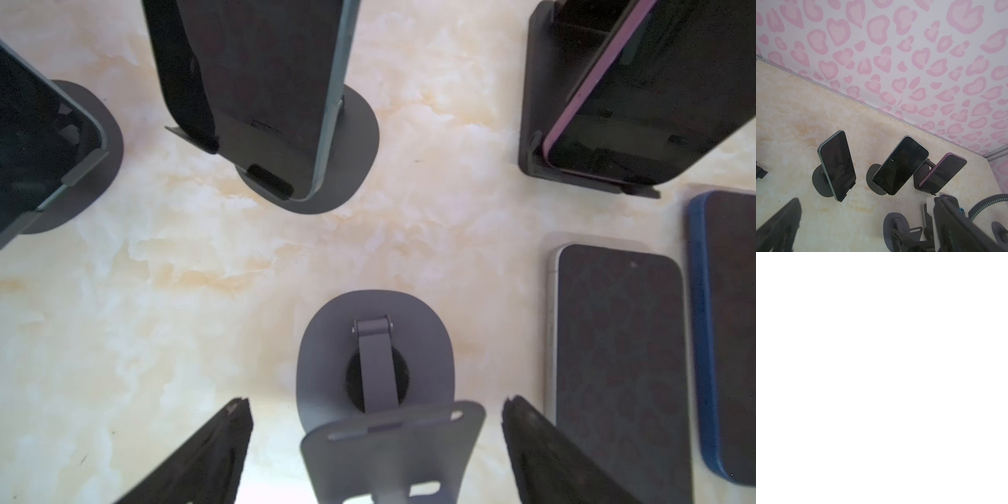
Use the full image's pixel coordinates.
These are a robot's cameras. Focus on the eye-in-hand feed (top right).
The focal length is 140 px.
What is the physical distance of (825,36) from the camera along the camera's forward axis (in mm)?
428

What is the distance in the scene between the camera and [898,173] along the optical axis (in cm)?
35.9

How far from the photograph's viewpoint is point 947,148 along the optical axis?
0.690 meters

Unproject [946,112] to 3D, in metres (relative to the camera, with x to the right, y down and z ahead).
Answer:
(0.270, -0.051, 0.636)

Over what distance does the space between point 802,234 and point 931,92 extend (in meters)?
0.565

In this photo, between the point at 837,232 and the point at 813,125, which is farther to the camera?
the point at 813,125

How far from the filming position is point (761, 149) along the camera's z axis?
0.315 meters

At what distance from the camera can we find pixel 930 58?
47.6 centimetres

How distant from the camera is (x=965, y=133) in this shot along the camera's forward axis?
0.725 meters

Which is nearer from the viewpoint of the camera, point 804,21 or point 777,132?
point 777,132

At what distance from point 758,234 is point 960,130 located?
0.777m

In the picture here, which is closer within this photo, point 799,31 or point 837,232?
point 837,232

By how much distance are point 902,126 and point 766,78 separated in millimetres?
522

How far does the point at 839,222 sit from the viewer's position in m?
0.320

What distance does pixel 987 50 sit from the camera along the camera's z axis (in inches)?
18.05

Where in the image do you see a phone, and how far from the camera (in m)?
(838, 163), 0.292 m

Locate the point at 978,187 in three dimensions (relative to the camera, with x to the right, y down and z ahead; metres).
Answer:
(0.403, 0.245, 0.641)

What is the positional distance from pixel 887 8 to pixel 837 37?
0.544 ft
